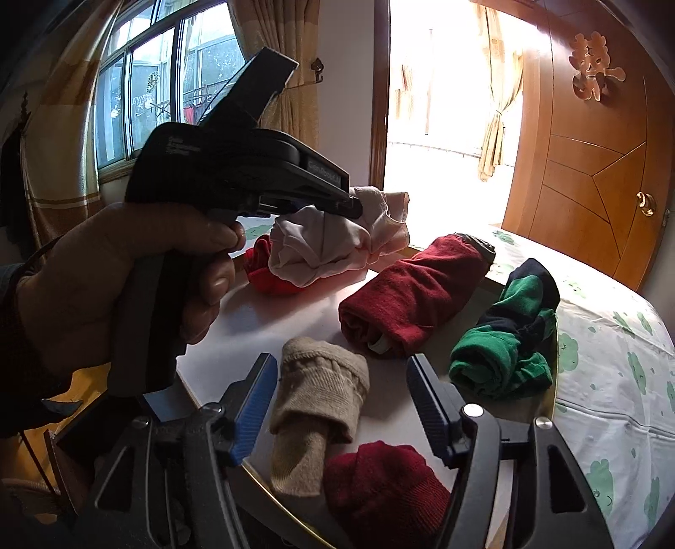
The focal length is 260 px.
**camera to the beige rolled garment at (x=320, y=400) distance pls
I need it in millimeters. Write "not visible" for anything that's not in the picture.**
The camera is 106 mm from the beige rolled garment at (x=320, y=400).

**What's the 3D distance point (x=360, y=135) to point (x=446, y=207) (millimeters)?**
Close to 1577 mm.

